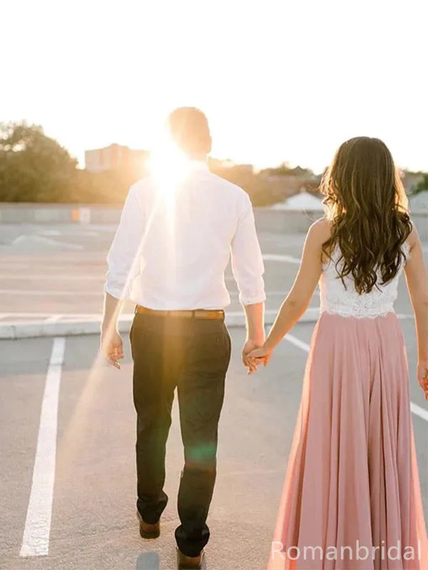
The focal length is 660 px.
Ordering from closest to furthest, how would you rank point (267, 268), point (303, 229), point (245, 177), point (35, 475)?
point (35, 475) → point (267, 268) → point (303, 229) → point (245, 177)

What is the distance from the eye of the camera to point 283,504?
9.42 ft

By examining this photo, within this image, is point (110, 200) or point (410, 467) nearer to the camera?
point (410, 467)

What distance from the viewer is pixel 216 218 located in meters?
2.94

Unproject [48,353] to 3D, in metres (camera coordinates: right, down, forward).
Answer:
(-1.82, 0.75, 7.27)

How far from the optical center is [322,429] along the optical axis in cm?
280

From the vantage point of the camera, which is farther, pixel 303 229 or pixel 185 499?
pixel 303 229

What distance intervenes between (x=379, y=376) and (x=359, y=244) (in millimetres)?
587

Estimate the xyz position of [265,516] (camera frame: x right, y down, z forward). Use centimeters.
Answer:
(29, 130, 368)

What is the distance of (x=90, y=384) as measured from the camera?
6137 mm

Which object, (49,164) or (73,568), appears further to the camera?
(49,164)

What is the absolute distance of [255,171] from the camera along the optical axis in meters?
71.5

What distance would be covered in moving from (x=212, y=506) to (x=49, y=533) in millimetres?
928

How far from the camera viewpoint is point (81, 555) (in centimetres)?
323

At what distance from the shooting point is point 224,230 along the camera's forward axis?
9.75 ft

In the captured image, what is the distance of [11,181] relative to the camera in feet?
180

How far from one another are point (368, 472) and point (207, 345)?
2.89 feet

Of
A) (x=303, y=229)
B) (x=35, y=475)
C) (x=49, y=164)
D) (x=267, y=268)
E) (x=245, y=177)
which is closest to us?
(x=35, y=475)

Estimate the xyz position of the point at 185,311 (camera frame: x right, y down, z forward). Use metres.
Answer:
(-0.13, 0.12, 2.96)

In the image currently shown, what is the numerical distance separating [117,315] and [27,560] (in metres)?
1.26

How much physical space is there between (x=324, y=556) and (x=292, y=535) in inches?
6.1

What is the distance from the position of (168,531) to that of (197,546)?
1.33ft

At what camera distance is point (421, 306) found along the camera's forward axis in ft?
9.53
